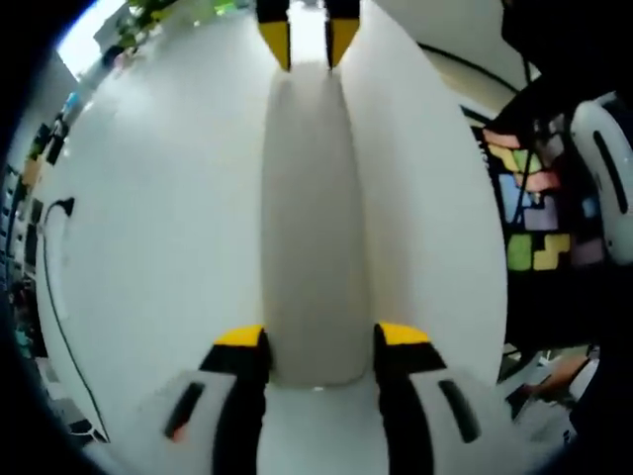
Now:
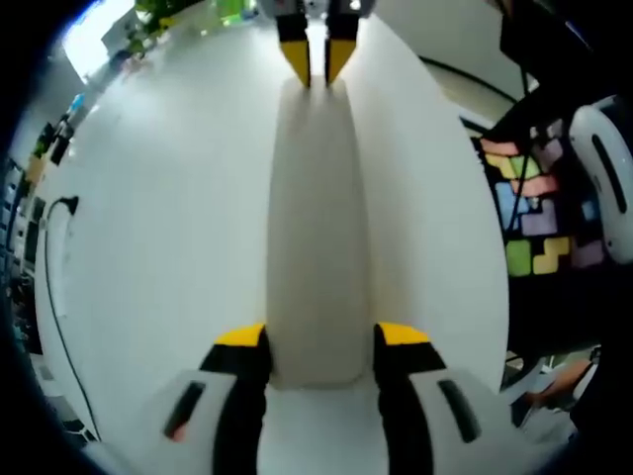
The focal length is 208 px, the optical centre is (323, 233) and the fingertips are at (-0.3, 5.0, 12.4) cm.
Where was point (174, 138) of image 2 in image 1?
[167, 134]
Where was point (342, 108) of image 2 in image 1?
[336, 98]
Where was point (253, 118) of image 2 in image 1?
[246, 111]
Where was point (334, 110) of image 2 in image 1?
[328, 101]
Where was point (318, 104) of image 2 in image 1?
[312, 95]
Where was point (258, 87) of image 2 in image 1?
[252, 78]
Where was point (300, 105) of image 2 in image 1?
[291, 96]
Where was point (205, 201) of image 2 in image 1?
[196, 199]
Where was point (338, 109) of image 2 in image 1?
[332, 99]
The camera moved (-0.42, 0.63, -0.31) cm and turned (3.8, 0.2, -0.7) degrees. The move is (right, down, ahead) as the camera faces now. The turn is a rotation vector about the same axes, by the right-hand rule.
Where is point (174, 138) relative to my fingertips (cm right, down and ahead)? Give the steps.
Same point in image 1: (167, 134)
Lens distortion: too large to triangulate
Depth by eye ≈ 16.7 cm
Right of the camera ≈ -16.5 cm
Down from the camera ≈ -10.5 cm
Offset = (right, down, depth) - fingertips = (-16.5, -10.5, 16.7) - (-0.3, 5.0, 12.4) = (-16.2, -15.5, 4.3) cm
Would the fingertips close on that exact spot? no
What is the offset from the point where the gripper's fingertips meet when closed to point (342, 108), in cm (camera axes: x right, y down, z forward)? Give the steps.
Same point in image 1: (336, 98)
Lens distortion: too large to triangulate
Depth by eye ≈ 13.4 cm
Right of the camera ≈ 1.4 cm
Down from the camera ≈ -9.3 cm
Offset = (right, down, depth) - fingertips = (1.4, -9.3, 13.4) - (-0.3, 5.0, 12.4) = (1.7, -14.3, 1.0) cm
Would the fingertips close on that exact spot? no
